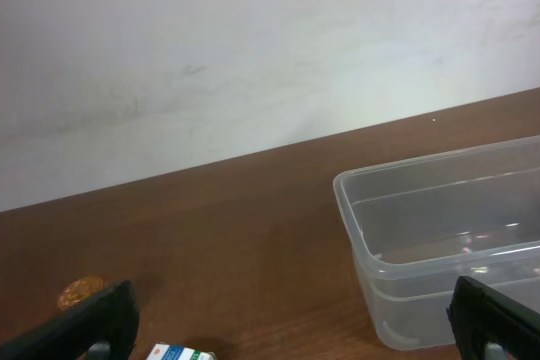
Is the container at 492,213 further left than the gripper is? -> Nope.
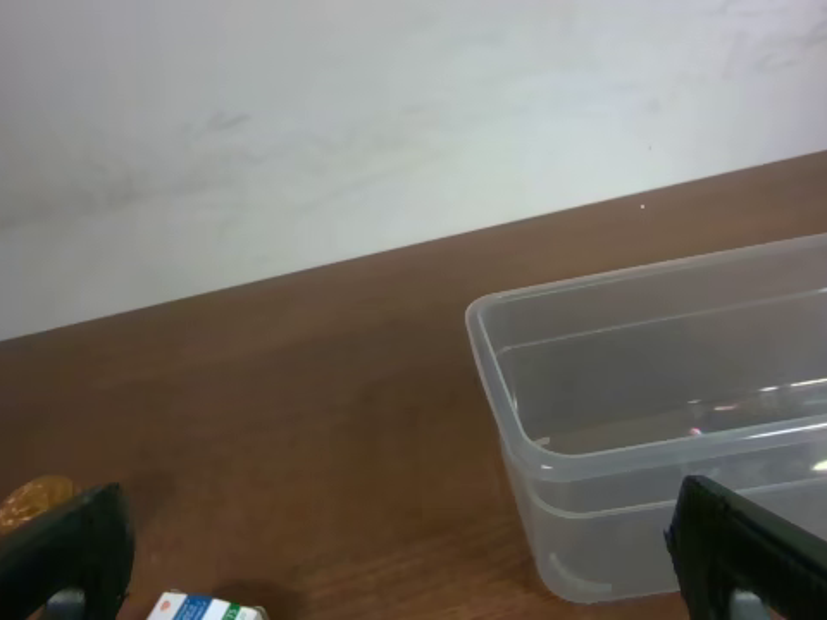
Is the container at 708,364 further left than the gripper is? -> Nope.
